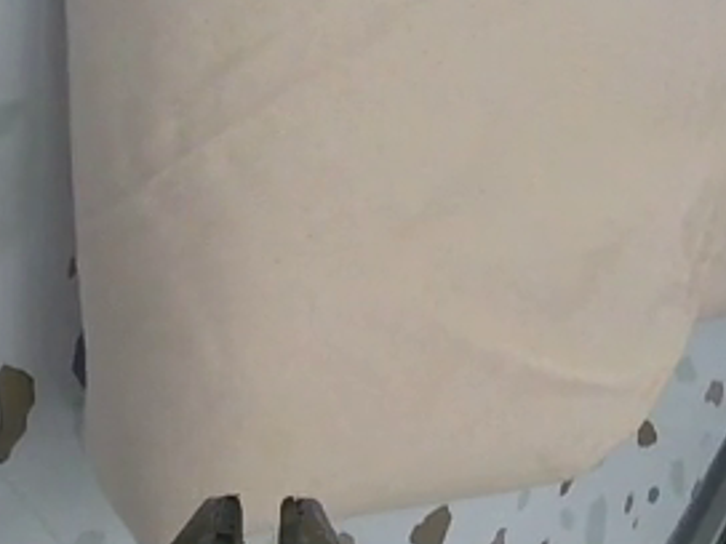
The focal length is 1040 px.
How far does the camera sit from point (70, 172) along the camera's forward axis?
20.6 centimetres

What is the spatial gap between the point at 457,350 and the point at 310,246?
0.162ft

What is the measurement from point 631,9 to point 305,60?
0.122 m

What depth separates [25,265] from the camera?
0.201 meters

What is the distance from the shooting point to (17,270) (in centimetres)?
20.0

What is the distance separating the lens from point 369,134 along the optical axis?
211mm

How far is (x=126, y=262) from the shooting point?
7.31 inches

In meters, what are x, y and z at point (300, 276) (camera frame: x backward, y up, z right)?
(-0.199, -0.001, -0.012)

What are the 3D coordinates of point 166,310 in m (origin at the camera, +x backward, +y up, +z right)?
(-0.186, -0.007, -0.035)

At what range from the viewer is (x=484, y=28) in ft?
0.774

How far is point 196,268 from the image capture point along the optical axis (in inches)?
7.34

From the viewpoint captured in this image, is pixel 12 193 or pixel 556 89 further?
pixel 556 89

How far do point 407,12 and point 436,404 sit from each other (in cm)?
8.3

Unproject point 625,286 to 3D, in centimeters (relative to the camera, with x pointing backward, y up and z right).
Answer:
(-28.5, -0.4, 7.1)

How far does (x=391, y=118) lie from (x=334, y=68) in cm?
1.8

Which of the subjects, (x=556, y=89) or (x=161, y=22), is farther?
(x=556, y=89)

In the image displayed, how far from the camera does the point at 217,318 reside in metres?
0.188

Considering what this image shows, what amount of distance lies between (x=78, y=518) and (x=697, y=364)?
303 mm

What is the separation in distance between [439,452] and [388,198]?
57 millimetres

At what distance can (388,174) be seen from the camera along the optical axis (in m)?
0.215
